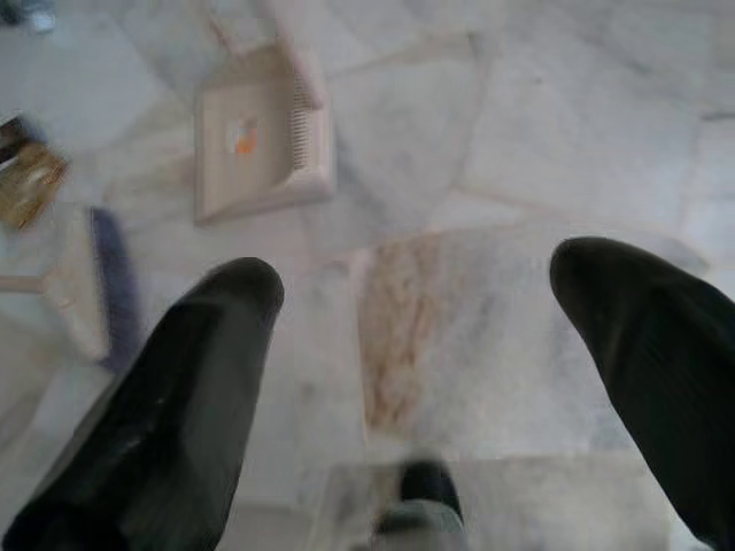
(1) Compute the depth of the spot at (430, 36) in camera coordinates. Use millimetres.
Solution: 814 millimeters
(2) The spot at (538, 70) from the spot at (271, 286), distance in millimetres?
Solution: 816 millimeters
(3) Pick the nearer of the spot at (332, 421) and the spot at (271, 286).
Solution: the spot at (271, 286)
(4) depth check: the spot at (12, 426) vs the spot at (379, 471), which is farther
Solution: the spot at (12, 426)
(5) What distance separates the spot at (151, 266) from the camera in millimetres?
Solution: 787 millimeters
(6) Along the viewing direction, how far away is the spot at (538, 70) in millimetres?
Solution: 779 millimeters
